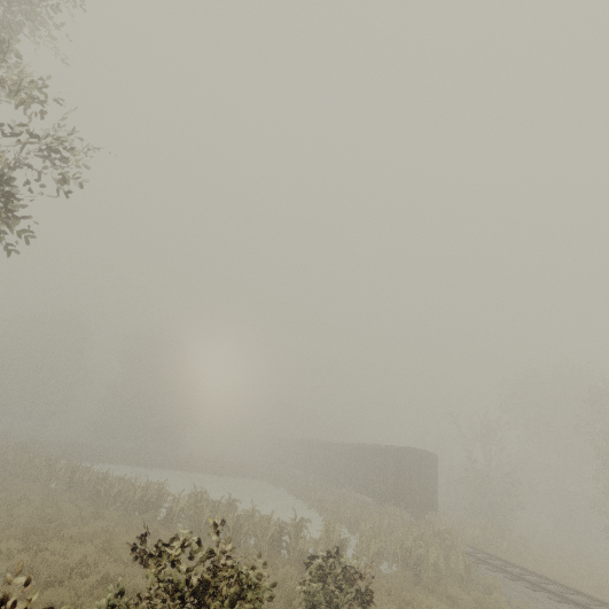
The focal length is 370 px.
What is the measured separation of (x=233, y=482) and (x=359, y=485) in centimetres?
1795

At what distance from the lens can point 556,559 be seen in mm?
23026

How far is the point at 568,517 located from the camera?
3410 centimetres

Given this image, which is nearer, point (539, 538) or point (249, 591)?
point (249, 591)

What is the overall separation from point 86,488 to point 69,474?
331cm

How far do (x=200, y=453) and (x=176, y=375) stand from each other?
20634 millimetres

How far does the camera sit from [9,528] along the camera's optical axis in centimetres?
1244

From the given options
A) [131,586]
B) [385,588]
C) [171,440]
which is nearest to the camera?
[131,586]

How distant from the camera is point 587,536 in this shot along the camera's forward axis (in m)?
35.0

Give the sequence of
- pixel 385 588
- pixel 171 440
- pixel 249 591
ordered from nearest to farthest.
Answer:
pixel 249 591 → pixel 385 588 → pixel 171 440

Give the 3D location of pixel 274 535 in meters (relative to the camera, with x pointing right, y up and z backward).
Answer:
(-1.30, -9.61, -14.94)

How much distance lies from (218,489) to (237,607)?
3405 centimetres

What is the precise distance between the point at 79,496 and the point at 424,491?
21.5 meters

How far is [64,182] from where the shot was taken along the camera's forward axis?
610cm

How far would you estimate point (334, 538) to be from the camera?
16130 millimetres

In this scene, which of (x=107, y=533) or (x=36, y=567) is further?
(x=107, y=533)

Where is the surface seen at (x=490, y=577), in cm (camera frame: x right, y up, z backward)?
(725, -1079, -1470)

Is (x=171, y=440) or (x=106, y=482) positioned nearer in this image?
(x=106, y=482)

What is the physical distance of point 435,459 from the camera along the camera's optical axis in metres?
26.4
